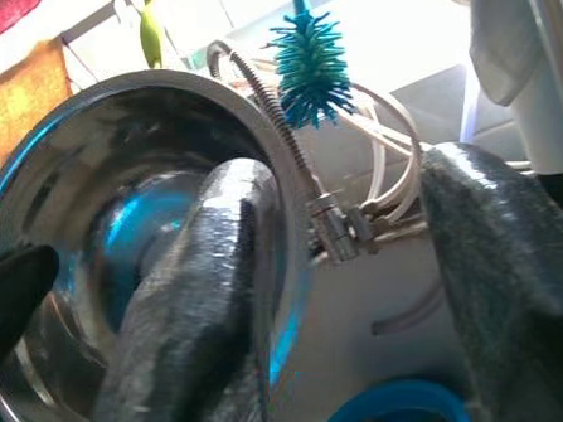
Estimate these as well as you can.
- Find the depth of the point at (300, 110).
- Looks like 0.373 m.
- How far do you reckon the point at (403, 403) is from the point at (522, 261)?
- approx 0.531 m
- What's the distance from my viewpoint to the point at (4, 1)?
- About 0.599 m.
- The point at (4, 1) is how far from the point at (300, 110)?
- Close to 0.453 m.
